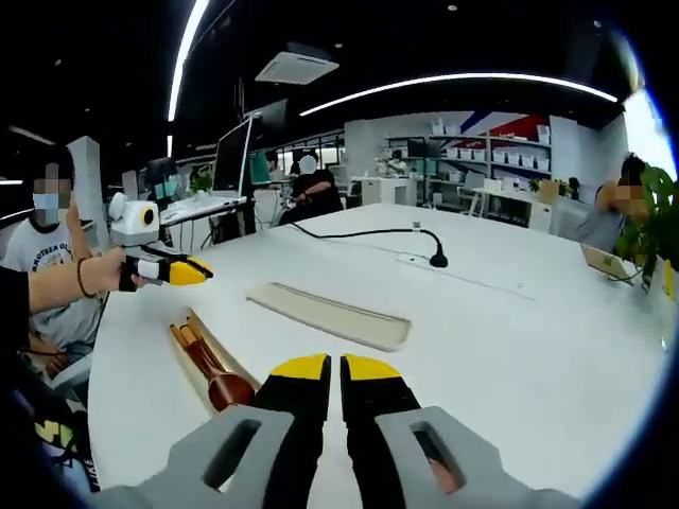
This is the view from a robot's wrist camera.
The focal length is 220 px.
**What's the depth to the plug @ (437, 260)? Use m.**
0.39 m

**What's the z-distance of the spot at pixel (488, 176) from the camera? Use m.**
3.48 m

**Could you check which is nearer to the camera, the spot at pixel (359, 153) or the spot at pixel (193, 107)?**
the spot at pixel (193, 107)

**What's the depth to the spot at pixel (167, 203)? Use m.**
2.90 m

